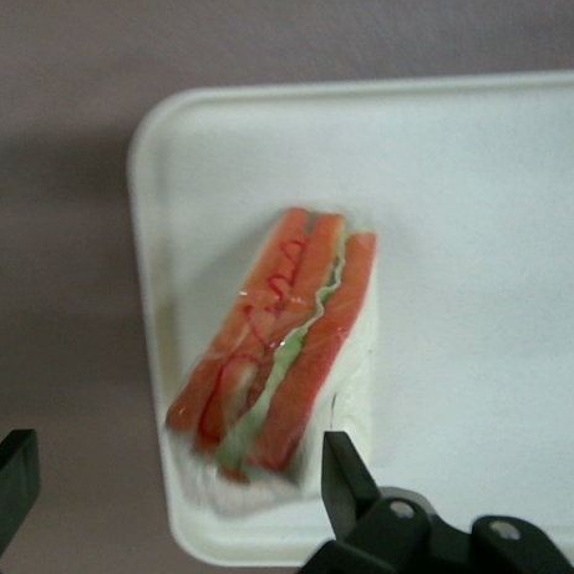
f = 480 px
Give me the side offset to the cream tray at (491, 225), measured from the fingertips.
right: 13.7 cm
find the forward offset of the sandwich at (285, 338) from the fingertips along the approach axis
1.0 cm
Along the tool's pointing axis, how far past the tip is the cream tray at (491, 225)?
6.8 cm
L/R offset to the sandwich at (285, 338) from the tips?
right: 3.5 cm
Work out whether, in its camera frame, the gripper shifts up or down to point straight at the sandwich at (285, 338).
up
